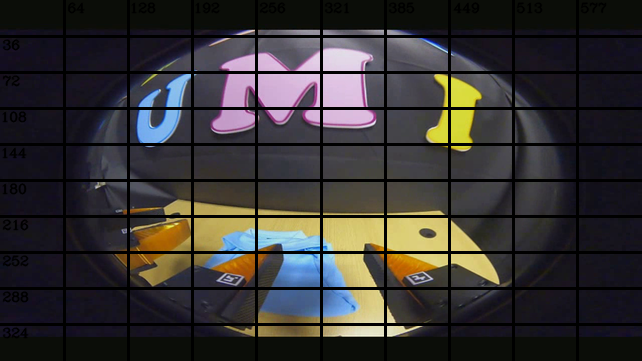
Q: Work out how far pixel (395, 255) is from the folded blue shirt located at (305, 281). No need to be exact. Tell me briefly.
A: Straight line: 22 cm.
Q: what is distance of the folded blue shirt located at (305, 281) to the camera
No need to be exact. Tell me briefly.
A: Around 25 cm.
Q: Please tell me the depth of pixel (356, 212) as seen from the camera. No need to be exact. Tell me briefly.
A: Estimated at 51 cm.
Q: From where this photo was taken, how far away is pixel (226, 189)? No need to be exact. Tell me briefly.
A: About 44 cm.
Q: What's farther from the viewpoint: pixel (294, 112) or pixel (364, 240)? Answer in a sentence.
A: That's pixel (364, 240).
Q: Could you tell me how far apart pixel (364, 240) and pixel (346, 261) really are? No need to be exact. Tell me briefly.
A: About 10 cm, straight-line.
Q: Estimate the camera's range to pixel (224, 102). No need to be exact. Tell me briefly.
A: Estimated at 24 cm.
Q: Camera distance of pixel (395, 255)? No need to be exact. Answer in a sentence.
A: It's about 11 cm away.
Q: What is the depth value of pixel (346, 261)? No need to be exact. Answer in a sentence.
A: It's 31 cm away.
